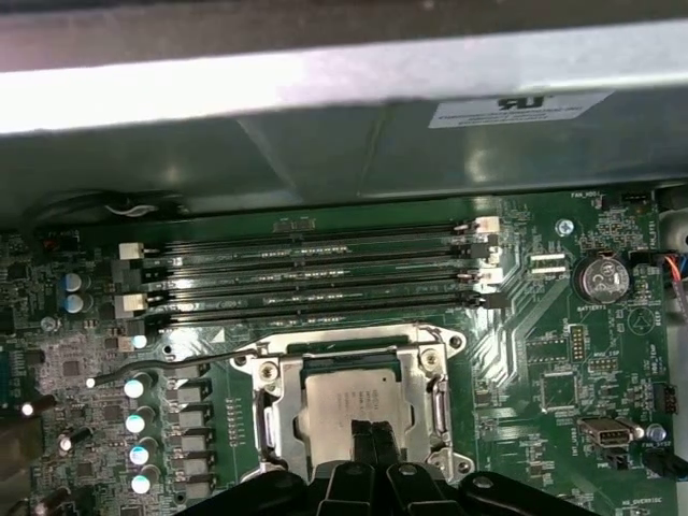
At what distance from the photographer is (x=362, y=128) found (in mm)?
86

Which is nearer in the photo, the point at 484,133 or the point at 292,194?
the point at 484,133

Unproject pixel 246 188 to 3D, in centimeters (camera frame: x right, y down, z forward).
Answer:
(-3.6, -2.7, 15.6)

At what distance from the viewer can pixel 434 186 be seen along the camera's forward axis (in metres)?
0.17

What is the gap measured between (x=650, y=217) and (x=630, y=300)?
0.125 feet

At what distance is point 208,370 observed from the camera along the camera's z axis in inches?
7.31

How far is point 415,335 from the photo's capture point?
18.5 cm

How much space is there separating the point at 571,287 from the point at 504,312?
0.03 meters

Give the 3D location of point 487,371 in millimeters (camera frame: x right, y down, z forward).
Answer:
(63, 48, 187)

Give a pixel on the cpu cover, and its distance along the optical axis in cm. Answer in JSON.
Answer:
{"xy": [282, 403], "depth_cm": 17.7}

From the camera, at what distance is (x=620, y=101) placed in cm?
7.7

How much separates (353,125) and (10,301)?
7.27 inches

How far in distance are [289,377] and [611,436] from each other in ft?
0.45

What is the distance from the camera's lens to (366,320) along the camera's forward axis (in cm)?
18.5

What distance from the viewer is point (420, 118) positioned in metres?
0.08

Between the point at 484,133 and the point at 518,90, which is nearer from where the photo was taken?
the point at 518,90

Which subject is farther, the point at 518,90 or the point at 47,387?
the point at 47,387

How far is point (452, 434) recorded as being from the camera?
0.19 m
